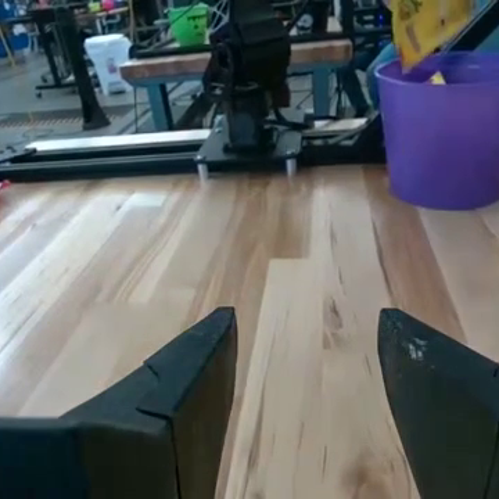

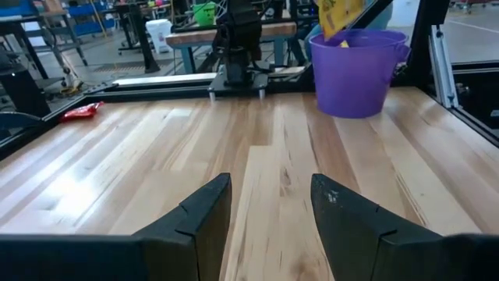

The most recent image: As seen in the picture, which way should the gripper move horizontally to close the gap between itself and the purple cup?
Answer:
Right
